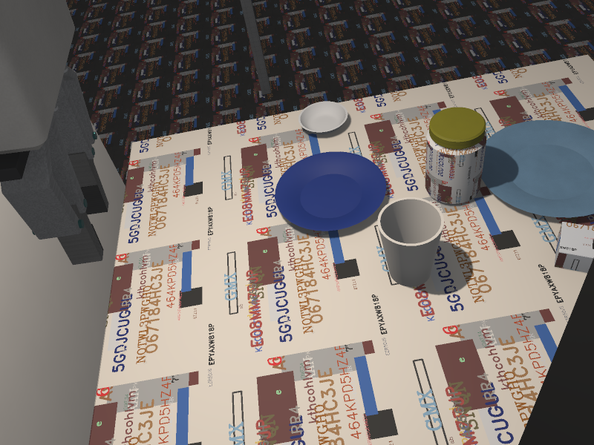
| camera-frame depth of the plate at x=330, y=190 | 76 centimeters |
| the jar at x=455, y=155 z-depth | 65 centimeters |
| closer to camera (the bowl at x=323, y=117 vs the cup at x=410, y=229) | the cup |
